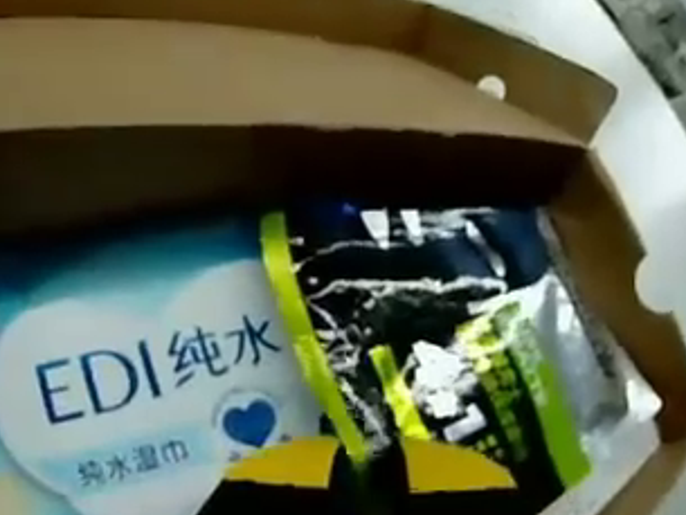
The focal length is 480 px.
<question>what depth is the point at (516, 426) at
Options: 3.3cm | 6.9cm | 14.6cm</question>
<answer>14.6cm</answer>
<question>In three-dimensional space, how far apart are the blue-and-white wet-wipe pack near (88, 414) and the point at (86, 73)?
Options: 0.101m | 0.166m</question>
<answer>0.101m</answer>
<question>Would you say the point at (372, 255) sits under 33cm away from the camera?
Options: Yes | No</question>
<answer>Yes</answer>
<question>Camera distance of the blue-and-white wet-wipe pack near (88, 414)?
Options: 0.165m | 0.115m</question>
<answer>0.115m</answer>
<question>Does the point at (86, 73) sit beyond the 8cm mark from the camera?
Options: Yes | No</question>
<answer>Yes</answer>
